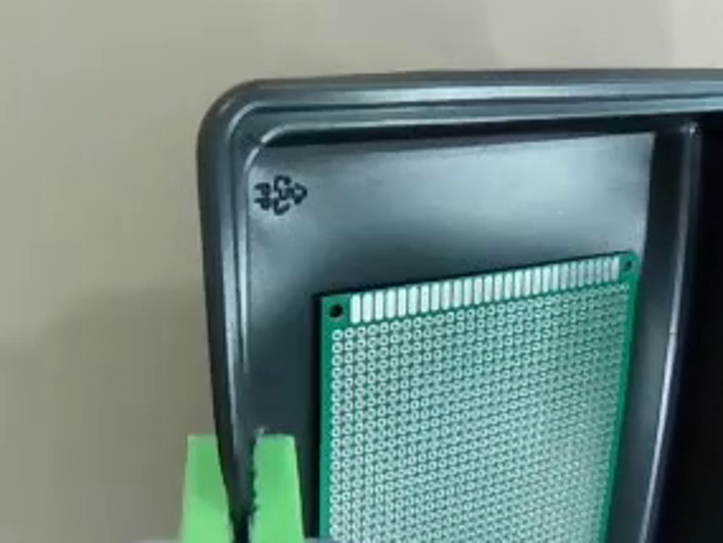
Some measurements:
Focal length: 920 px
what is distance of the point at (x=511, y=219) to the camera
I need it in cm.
17.1cm
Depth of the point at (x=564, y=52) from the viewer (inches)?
9.1in
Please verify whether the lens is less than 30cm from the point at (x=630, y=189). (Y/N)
Y
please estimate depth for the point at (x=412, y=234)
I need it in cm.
16.2cm
